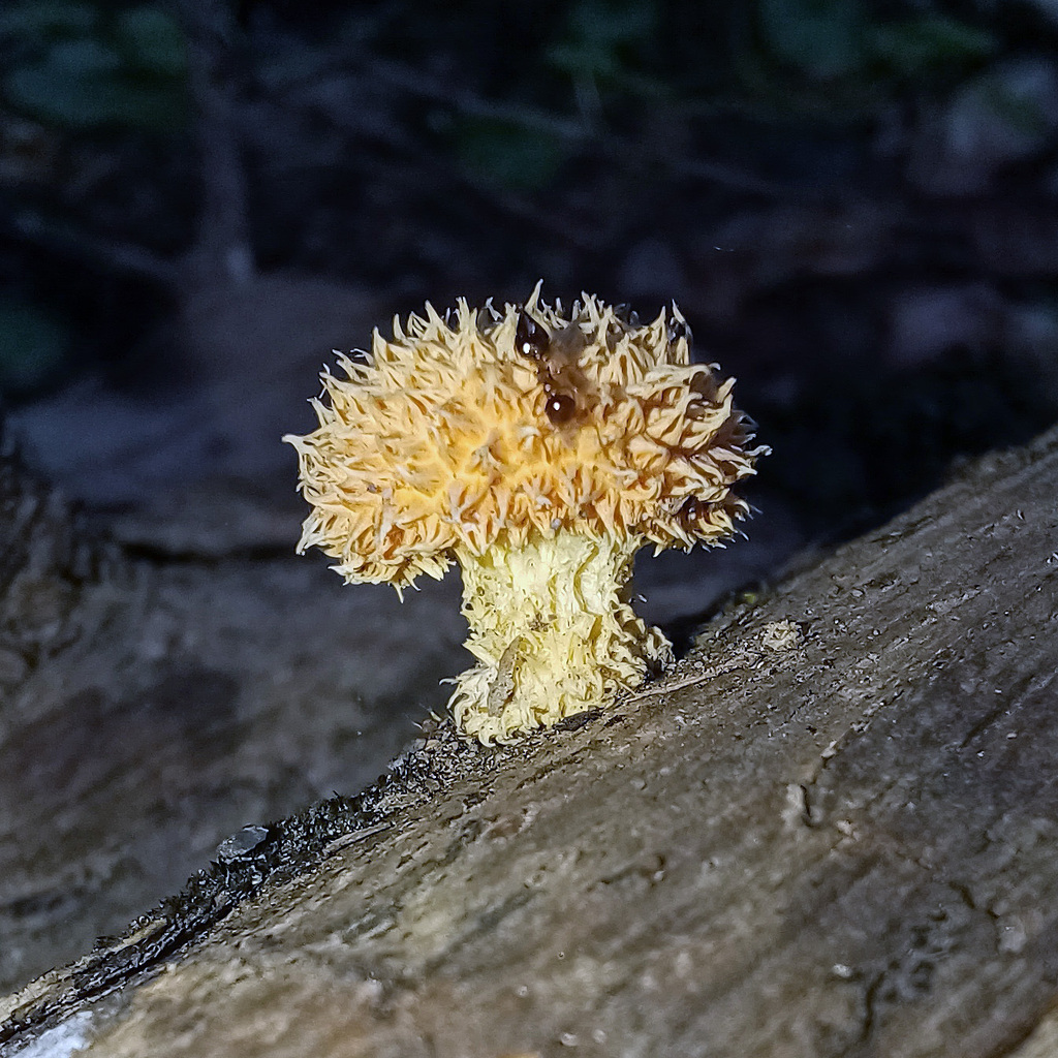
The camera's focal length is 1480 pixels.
Do you know how wide the mushroom at pixel 525,487 is? ~3 centimeters
